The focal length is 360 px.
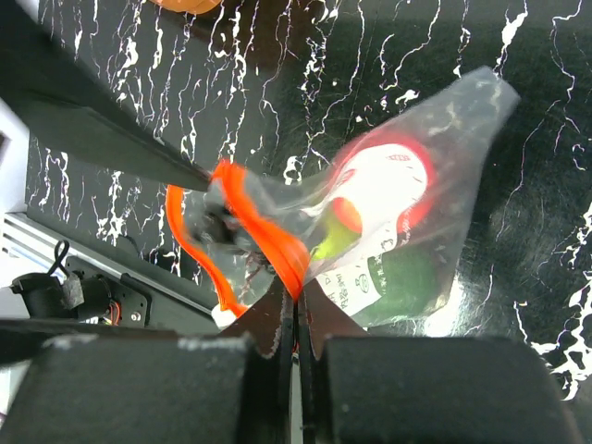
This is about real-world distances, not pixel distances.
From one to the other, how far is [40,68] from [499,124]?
34.6 centimetres

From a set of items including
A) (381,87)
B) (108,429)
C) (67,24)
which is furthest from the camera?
(67,24)

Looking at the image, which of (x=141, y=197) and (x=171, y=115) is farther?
(x=141, y=197)

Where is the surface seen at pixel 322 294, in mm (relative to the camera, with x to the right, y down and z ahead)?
(7, 21, 109)

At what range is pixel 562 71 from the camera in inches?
12.04

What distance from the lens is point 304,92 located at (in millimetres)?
410

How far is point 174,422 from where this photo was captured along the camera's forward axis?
29 millimetres

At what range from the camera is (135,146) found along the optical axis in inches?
5.29

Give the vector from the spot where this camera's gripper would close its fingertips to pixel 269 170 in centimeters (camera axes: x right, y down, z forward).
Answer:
(-3.4, -8.6, 28.9)

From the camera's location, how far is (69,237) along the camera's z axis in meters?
0.624

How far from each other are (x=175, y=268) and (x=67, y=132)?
41.7 centimetres

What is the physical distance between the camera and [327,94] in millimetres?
398

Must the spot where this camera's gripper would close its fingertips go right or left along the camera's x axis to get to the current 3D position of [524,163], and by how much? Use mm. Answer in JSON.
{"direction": "right", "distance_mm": 205}

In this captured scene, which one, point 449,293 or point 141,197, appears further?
point 141,197

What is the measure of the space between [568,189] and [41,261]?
801 millimetres

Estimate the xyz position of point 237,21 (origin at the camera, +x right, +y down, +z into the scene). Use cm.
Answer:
(-7.6, -25.0, 44.0)

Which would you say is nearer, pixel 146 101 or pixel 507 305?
pixel 507 305

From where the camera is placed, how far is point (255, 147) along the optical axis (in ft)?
1.457

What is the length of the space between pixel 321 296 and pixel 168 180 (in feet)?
0.289

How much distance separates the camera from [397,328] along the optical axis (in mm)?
387

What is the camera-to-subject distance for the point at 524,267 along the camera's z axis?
1.086 ft

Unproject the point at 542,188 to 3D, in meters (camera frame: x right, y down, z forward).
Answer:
(0.217, -0.034, 0.320)

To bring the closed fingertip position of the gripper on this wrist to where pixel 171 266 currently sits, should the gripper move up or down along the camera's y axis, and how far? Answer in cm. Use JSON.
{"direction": "down", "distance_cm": 4.0}

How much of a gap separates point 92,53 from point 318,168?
0.424 metres

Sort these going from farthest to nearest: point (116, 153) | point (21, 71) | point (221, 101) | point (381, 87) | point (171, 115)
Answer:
point (171, 115)
point (221, 101)
point (381, 87)
point (116, 153)
point (21, 71)

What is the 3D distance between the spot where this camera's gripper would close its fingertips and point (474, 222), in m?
0.261

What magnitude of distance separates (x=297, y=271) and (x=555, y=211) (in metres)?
0.302
